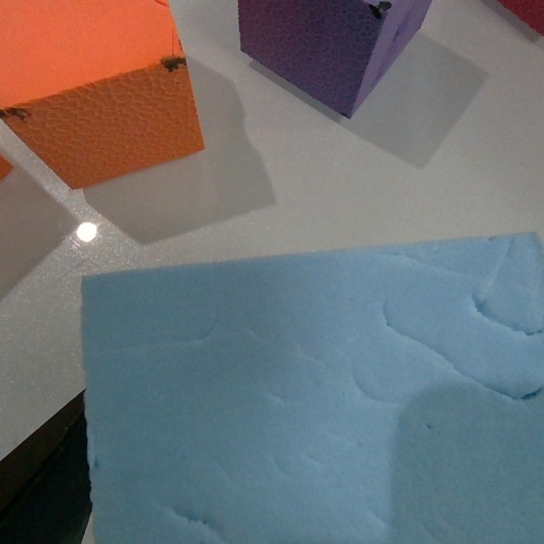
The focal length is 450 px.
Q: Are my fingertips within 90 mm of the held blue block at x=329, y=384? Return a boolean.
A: True
